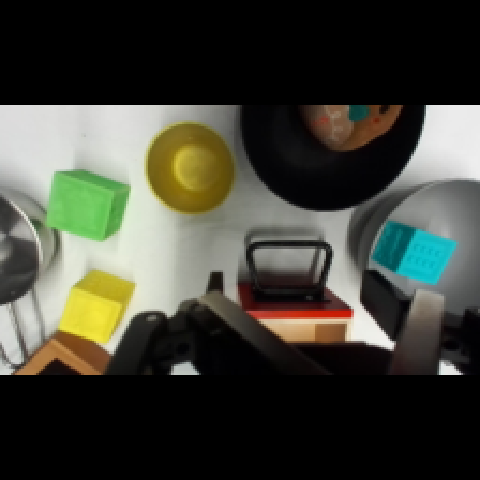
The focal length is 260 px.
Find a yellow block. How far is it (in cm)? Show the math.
Pixel: (95, 305)
Opposite edges: (87, 337), (108, 274)
Size in pixels = √((108 - 87)² + (337 - 274)²) = 66 px
Physical size ≈ 7.5 cm
Distance = focal length × physical size / size in pixels = 260 × 7.5 / 66 = 29.5 cm
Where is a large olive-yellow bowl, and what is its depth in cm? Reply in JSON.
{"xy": [189, 168], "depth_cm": 30.5}
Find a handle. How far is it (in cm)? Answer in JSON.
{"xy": [11, 307], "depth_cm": 30.1}
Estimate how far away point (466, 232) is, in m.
0.345
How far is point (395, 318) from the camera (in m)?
0.116
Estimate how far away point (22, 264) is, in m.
0.319
